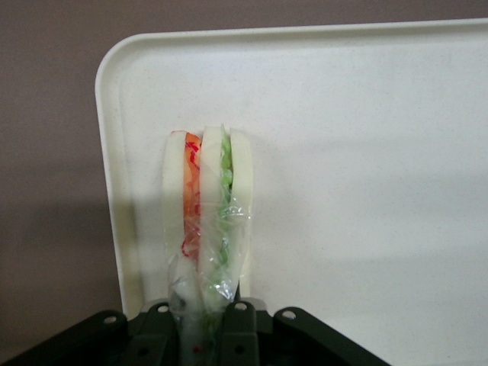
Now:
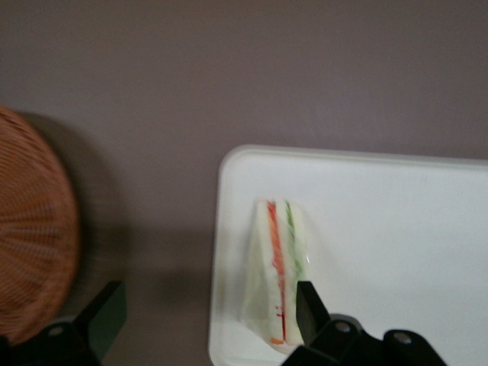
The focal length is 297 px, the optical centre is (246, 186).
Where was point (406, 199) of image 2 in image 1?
[420, 96]
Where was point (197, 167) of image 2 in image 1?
[56, 87]
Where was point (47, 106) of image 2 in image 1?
out of view
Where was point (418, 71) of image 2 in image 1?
out of view
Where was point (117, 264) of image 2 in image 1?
out of view
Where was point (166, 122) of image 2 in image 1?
out of view
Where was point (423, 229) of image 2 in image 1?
[449, 144]
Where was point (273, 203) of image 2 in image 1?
[197, 135]
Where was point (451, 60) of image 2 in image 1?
out of view
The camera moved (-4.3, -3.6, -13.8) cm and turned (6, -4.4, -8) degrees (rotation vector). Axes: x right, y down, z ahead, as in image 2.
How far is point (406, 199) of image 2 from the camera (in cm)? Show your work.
Match in image 1: (420, 96)
Lens distortion: small
With the camera's turn undone = (420, 96) rotated by (-6, 4.4, 8) degrees = (457, 152)
Disparity in x = 457 - 406 = 51 px
Pixels from centre = 457 - 246 = 211 px
Depth = (focal length × move right - pixels from centre × move ahead) / disparity = (297 × (-4.3) - 211 × (-13.8)) / 51 = (-1277.1 - (-2911.8)) / 51 = 1634.7 / 51 = 32.1 cm
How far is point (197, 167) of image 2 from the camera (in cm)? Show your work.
Match in image 1: (56, 87)
Lens distortion: small
With the camera's turn undone = (56, 87) rotated by (-6, 4.4, 8) degrees = (104, 102)
Disparity in x = 104 - 197 = -93 px
Pixels from centre = 104 - 246 = -142 px
Depth = (focal length × move right - pixels from centre × move ahead) / disparity = (297 × (-4.3) - (-142) × (-13.8)) / (-93) = (-1277.1 - 1959.6) / (-93) = -3236.7 / (-93) = 34.8 cm
